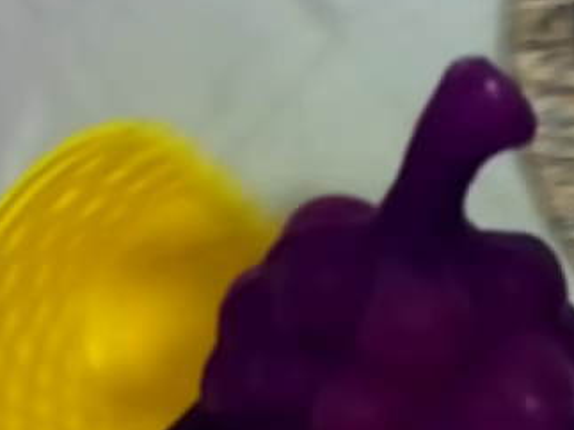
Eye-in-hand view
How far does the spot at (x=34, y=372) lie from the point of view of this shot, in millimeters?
353 mm

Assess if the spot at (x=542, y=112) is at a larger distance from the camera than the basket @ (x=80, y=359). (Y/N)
N

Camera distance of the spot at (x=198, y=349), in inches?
14.6 in

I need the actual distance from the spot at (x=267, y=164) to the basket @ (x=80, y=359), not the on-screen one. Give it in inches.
6.2 in

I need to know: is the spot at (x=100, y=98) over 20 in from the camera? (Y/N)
N

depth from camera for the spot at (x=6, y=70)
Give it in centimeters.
40.9 cm

